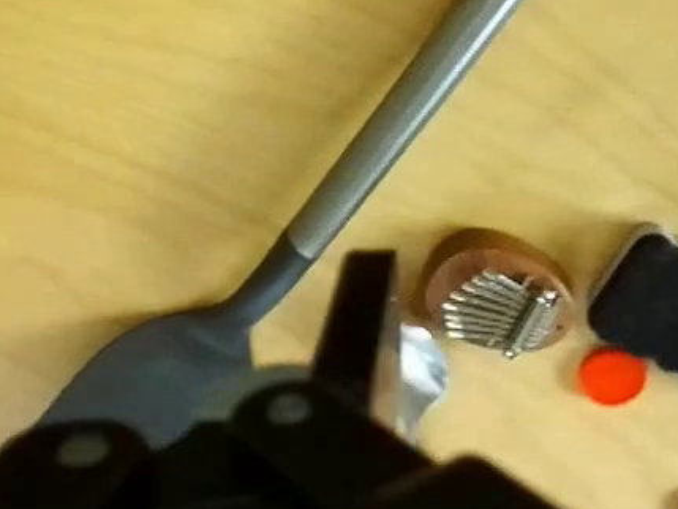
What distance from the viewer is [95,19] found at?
0.475 m

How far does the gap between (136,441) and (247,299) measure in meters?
0.415

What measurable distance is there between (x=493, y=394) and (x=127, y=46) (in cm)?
23.7

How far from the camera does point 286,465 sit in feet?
0.362

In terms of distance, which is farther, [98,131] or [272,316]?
[272,316]

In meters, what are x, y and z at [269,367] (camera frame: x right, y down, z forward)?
(-0.031, 0.052, 0.560)

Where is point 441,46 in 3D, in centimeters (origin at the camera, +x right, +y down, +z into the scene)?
(4.1, -8.3, 45.8)

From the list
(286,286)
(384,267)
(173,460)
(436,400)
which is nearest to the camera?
(173,460)

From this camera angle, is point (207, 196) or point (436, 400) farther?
point (436, 400)

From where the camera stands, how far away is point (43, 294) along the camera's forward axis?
1.777 feet

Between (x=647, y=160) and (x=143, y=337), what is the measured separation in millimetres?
240

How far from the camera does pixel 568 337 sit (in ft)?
1.781

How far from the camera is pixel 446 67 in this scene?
460 millimetres

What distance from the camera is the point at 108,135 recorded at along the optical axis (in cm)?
50.0

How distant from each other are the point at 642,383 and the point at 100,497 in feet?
1.557

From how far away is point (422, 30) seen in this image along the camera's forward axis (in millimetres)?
469

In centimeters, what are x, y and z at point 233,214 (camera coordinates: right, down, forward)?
(-4.5, -1.8, 51.7)

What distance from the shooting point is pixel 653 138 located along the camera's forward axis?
48.9cm

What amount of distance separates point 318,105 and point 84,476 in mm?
388

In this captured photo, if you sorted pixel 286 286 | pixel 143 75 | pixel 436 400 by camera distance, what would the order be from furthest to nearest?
pixel 436 400
pixel 286 286
pixel 143 75

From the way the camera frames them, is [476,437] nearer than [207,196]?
No

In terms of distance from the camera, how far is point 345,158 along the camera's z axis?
49.0 cm

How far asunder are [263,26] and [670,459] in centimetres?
29.9
